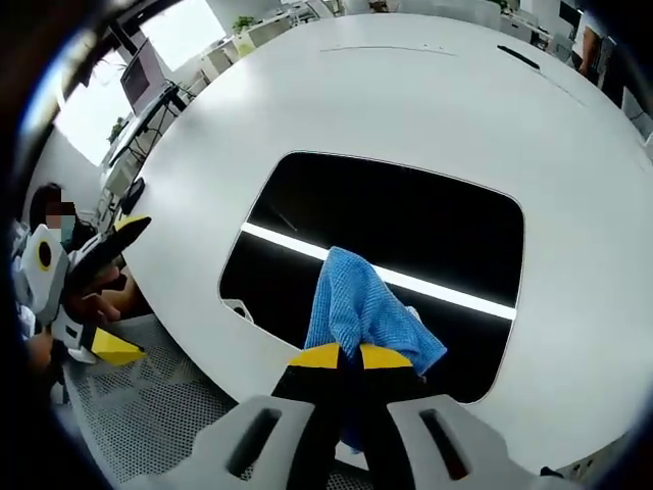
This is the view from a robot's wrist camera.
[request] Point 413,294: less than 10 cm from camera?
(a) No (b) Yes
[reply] (a)
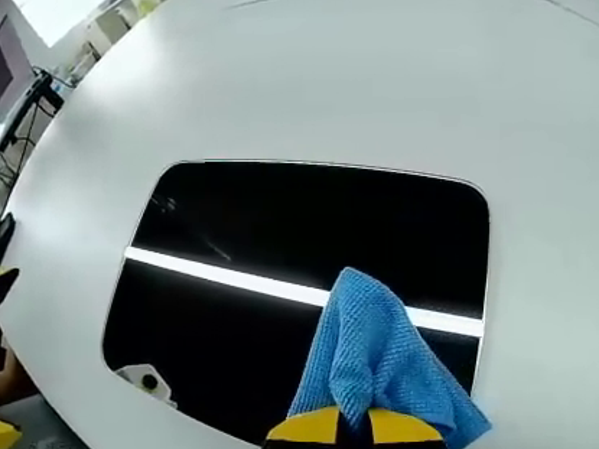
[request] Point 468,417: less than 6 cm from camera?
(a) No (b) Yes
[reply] (a)
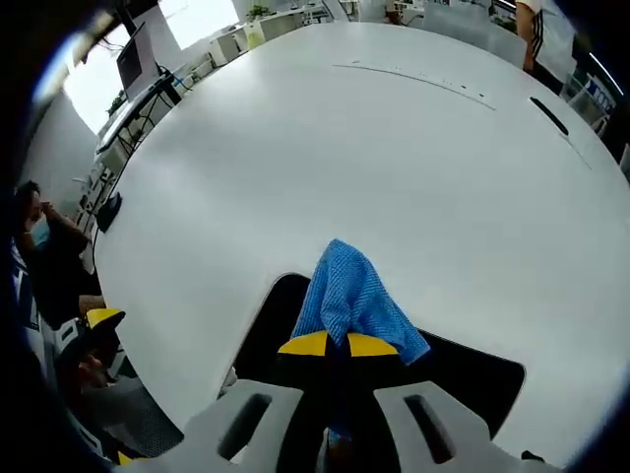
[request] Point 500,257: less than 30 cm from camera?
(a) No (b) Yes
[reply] (b)
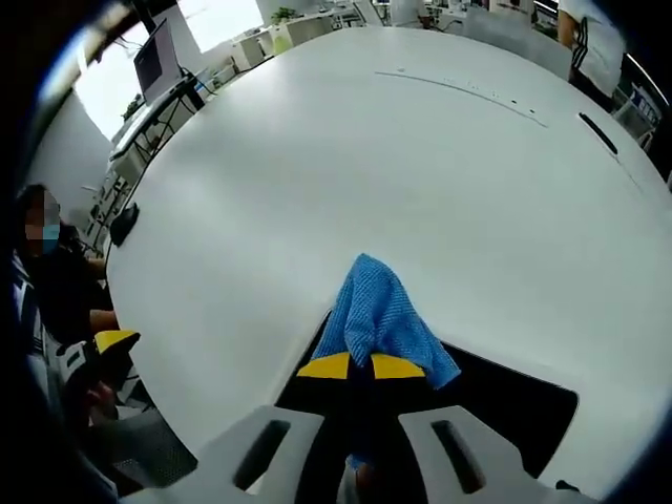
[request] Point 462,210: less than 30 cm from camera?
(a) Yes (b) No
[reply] (a)
